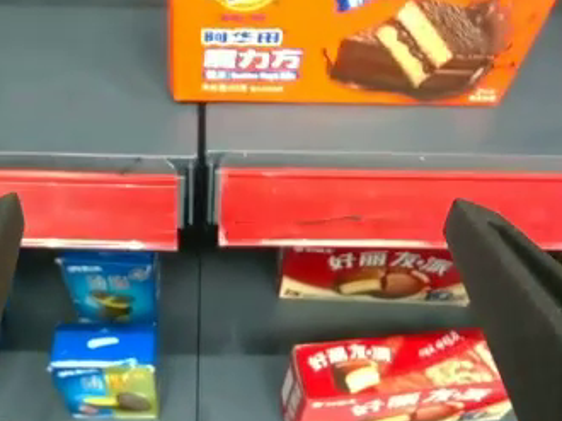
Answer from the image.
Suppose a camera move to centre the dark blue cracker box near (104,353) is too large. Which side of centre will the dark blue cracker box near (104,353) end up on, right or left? right
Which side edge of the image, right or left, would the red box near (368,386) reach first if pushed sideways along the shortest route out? right
